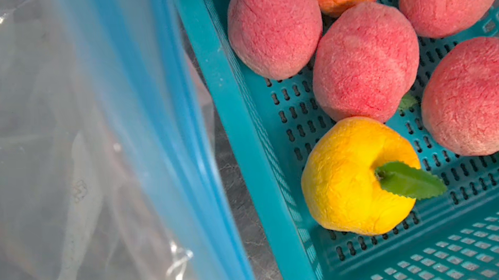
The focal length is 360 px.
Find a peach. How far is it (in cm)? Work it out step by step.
Position in the image: (366, 58)
Edge pixels: (315, 59), (418, 64)
Apparent span = √((418 - 315)² + (64 - 59)²) = 103 px
Real span ≈ 6.6 cm
Depth = focal length × real span / apparent span = 360 × 6.6 / 103 = 23.1 cm
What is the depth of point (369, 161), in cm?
21.2
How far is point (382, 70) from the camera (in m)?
0.22
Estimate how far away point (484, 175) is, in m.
0.29
